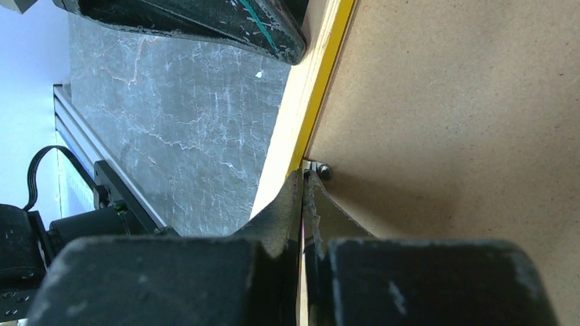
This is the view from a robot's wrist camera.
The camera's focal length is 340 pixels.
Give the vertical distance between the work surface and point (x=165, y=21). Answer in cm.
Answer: 4.9
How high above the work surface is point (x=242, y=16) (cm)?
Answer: 3.3
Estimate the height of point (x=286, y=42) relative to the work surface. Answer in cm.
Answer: 2.0
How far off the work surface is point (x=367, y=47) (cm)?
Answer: 0.0
